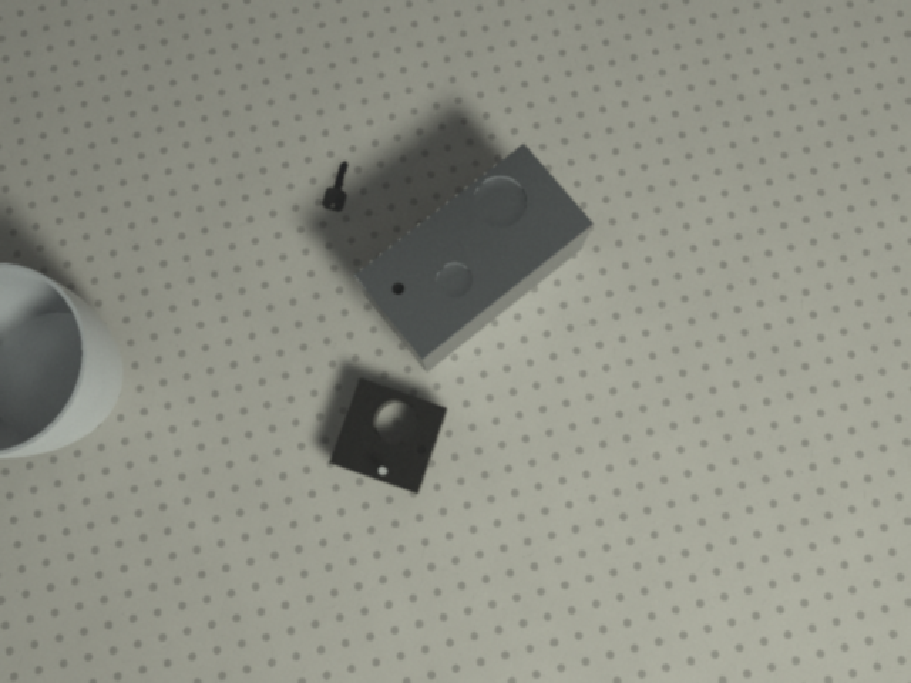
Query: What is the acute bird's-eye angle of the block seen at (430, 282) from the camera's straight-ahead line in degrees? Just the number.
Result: 55
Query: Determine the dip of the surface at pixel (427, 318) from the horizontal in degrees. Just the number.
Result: 0
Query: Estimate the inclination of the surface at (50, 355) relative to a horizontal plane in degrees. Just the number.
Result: 0
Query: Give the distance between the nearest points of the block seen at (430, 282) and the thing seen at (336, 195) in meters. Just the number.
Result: 0.08
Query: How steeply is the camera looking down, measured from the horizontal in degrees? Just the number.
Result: 80
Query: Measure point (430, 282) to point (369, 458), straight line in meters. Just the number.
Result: 0.16
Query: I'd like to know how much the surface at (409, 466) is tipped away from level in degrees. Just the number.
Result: 0
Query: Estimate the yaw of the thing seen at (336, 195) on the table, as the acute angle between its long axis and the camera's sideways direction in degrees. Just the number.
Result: 75
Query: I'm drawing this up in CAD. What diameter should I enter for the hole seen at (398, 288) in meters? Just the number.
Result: 0.01
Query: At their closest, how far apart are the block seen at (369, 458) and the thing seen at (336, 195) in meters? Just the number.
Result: 0.16
